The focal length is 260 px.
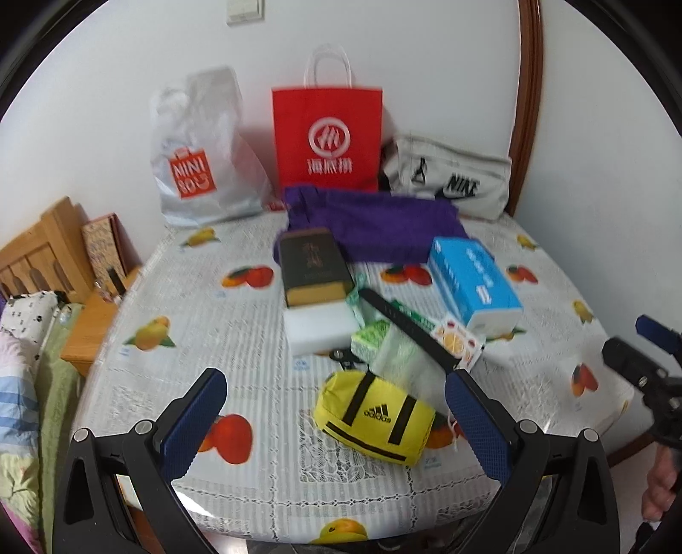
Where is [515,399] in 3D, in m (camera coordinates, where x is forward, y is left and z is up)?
(0.242, -0.215, -0.125)

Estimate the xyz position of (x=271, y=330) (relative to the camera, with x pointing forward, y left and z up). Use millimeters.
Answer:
(318, 81, -42)

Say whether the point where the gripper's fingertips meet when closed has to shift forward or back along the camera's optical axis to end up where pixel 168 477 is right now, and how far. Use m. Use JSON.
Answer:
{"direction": "back", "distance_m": 0.077}

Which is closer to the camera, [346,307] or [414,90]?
[346,307]

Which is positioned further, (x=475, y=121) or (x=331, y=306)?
(x=475, y=121)

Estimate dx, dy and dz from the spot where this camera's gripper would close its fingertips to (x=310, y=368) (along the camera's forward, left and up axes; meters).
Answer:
(0.148, 0.029, -0.045)

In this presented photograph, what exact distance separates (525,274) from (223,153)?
617 mm

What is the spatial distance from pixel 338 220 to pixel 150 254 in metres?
0.647

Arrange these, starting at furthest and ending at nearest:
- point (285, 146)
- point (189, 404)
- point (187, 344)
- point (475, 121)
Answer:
point (475, 121) > point (285, 146) > point (187, 344) > point (189, 404)

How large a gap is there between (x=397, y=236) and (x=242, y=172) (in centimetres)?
32.4

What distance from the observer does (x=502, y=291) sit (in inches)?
11.61

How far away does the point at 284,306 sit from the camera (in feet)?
1.138

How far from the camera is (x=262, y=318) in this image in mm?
331

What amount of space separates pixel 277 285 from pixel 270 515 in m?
0.298

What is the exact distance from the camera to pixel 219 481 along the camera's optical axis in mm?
181

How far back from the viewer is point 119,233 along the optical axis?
24.24 inches

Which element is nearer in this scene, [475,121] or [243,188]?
[243,188]

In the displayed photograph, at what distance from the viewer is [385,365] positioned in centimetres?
23.3

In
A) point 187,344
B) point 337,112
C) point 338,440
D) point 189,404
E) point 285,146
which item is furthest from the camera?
point 285,146

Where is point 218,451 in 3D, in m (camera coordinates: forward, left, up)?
(0.202, 0.114, -0.151)

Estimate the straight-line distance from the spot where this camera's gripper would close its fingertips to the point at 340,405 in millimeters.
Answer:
112

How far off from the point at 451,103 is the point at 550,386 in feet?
2.328

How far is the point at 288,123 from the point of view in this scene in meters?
0.444

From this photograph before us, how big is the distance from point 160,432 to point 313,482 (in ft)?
0.598

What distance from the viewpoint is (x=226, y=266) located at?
407 millimetres

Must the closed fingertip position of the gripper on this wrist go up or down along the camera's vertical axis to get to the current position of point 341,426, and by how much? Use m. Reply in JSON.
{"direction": "down", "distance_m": 0.078}

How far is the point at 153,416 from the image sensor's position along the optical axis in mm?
215
